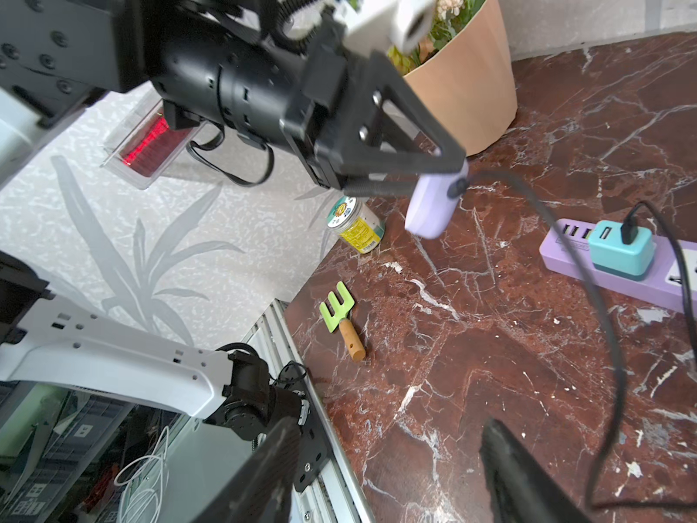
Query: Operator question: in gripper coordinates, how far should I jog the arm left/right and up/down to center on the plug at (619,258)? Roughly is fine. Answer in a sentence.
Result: Move the gripper 20 centimetres right and 2 centimetres down.
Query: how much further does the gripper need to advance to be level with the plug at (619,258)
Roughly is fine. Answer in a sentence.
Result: It's 17 centimetres.
